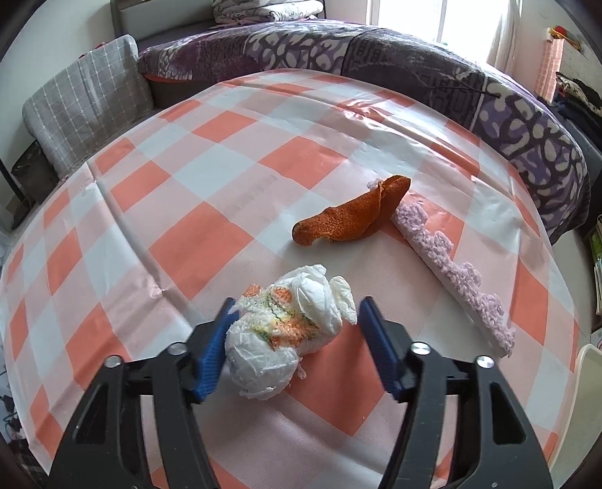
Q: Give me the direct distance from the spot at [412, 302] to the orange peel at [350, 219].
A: 6.0 centimeters.
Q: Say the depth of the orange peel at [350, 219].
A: 13.5 centimeters.
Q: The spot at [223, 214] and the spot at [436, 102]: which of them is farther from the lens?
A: The spot at [436, 102].
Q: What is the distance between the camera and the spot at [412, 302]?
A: 12.1 centimeters.
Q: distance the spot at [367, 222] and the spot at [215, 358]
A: 10.6 centimeters.
